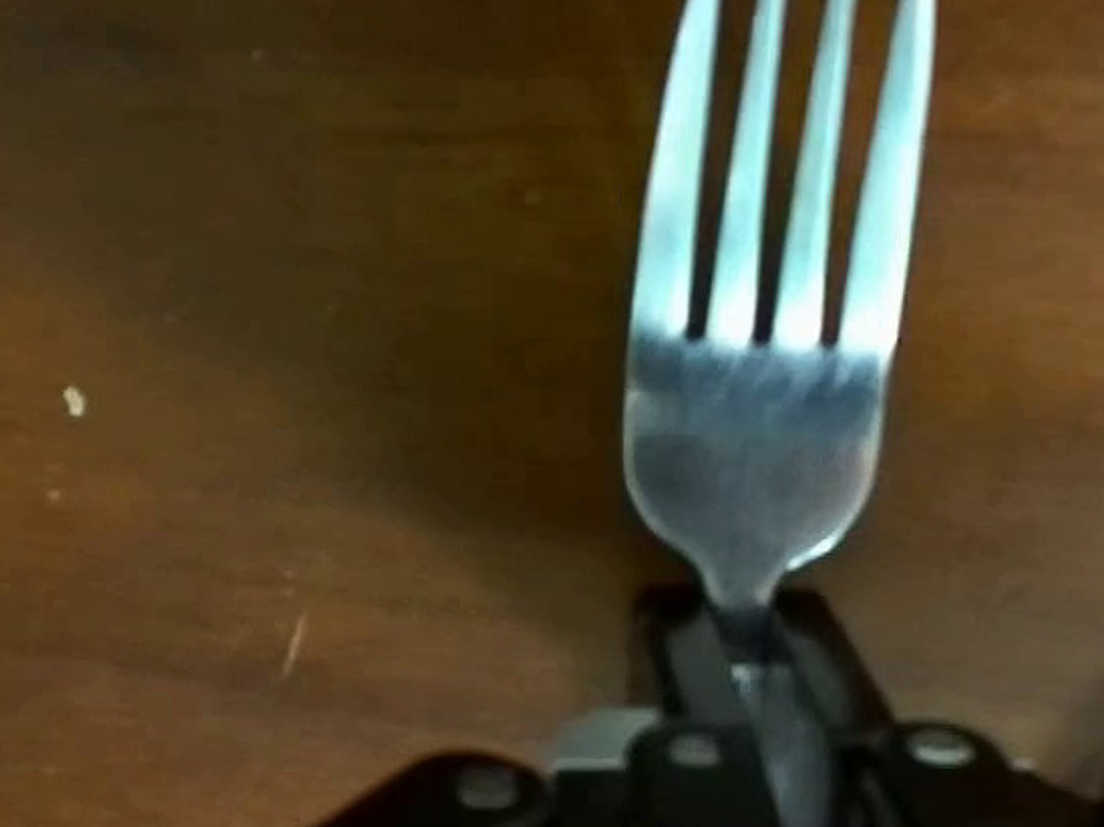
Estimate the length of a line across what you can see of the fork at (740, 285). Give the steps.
Real span ≈ 2.9 cm
Endpoints: (636, 272), (901, 307)
Apparent span = √((901 - 636)² + (307 - 272)²) = 267 px
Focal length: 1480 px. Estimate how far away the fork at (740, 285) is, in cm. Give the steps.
Depth = focal length · real span / apparent span = 1480 · 2.9 / 267 = 16.1 cm
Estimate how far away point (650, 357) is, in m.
0.164
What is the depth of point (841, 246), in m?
0.161
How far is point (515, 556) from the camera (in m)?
0.180
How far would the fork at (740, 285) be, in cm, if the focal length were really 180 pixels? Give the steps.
Depth = focal length · real span / apparent span = 180 · 2.9 / 267 = 2.0 cm
